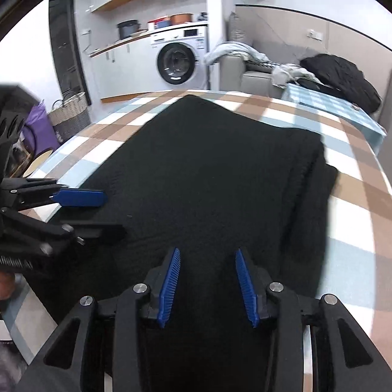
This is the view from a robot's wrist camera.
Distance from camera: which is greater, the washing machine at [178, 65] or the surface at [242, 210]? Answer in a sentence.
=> The washing machine at [178, 65] sits farther back.
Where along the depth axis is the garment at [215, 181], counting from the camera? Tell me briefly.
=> Estimated at 0.188 m.
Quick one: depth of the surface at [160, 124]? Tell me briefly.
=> Roughly 0.285 m from the viewpoint.
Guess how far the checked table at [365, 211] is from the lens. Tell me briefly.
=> Somewhere near 0.161 m.
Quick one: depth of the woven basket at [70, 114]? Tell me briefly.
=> 1.118 m or so.
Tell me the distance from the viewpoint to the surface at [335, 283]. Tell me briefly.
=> 0.114 m from the camera.
